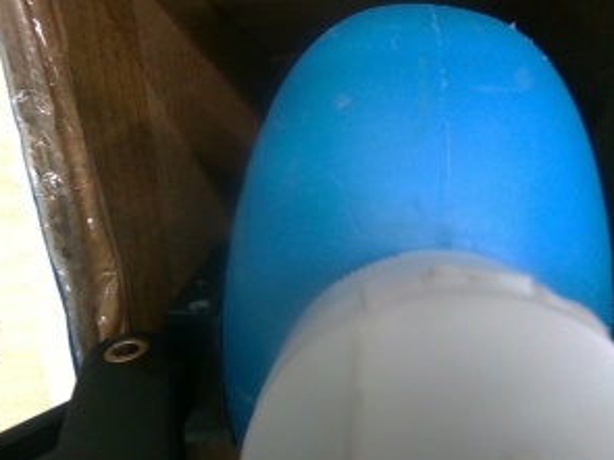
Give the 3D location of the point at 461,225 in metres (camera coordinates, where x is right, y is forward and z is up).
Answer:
(0.025, 0.071, 0.001)

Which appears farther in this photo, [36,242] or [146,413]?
[36,242]

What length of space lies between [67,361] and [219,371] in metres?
0.23

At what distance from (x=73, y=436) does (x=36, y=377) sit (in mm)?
255

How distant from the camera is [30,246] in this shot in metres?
0.26

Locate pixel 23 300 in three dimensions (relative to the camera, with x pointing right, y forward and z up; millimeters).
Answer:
(-161, 268, -40)

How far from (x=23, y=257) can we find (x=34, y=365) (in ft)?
0.22

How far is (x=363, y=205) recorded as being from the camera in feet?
0.24

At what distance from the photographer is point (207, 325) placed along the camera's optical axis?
0.09 meters

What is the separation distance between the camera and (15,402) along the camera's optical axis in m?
0.28

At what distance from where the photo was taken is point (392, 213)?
72 millimetres

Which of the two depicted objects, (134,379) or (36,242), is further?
(36,242)

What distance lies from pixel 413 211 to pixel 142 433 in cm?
5.1

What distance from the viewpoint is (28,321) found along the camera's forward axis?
270 mm

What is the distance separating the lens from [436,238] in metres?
0.07

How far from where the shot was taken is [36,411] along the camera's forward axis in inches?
11.02
